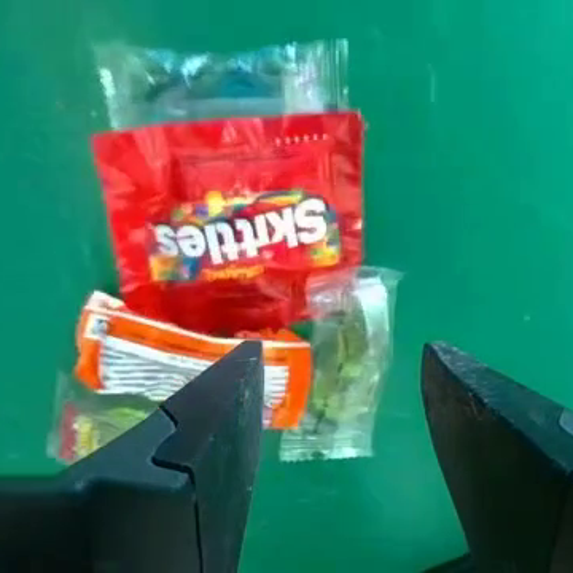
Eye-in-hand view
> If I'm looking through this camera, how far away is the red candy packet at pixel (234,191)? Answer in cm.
16.2
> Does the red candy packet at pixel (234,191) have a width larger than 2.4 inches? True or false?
true
